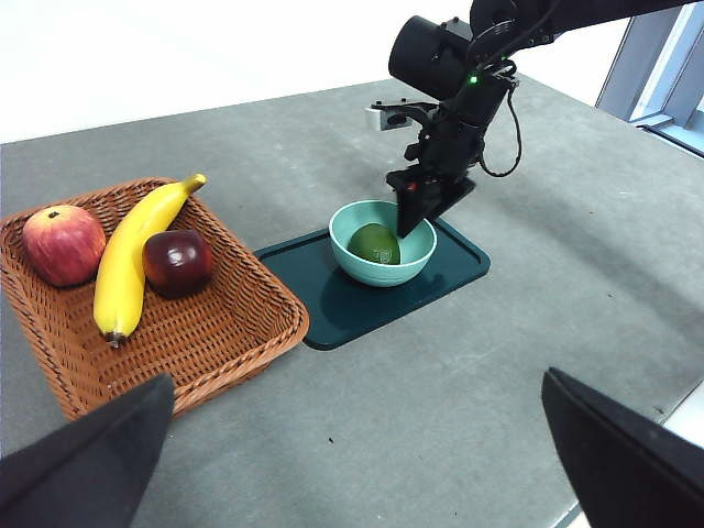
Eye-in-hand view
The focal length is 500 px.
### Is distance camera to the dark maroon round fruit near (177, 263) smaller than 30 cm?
no

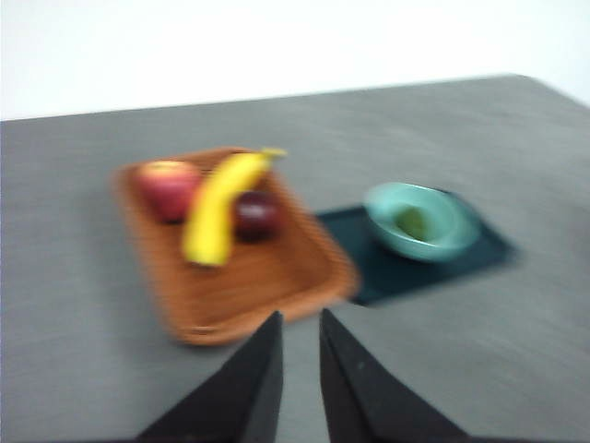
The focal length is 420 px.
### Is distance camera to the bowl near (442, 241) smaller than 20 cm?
no

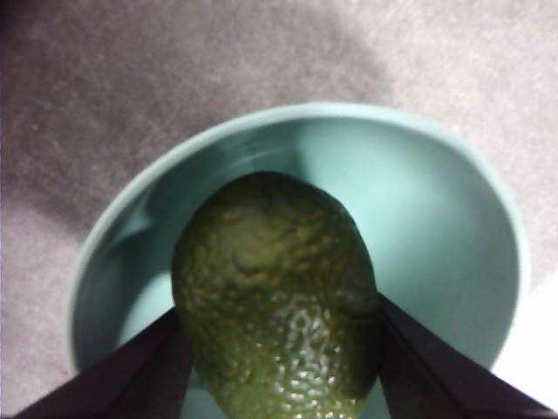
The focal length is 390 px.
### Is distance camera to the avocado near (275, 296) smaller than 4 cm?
no

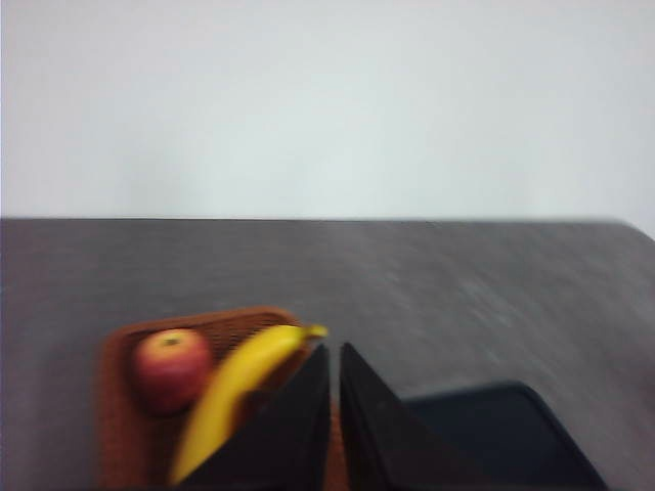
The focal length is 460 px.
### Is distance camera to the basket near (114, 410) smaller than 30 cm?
no

